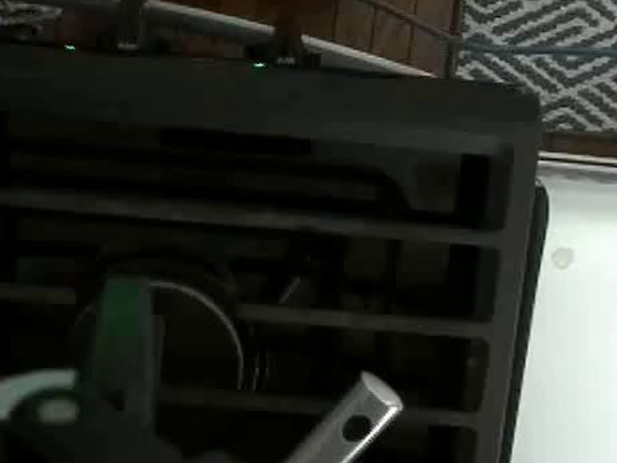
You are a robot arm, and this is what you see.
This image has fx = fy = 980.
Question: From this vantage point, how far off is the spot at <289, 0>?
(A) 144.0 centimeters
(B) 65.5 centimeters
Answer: (A)

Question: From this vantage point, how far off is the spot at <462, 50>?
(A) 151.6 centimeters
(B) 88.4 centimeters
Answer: (A)

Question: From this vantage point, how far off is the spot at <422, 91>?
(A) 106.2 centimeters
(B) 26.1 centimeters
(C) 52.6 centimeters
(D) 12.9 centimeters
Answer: (C)

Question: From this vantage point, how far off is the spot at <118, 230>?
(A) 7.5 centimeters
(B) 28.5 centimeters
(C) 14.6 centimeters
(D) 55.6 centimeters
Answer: (D)

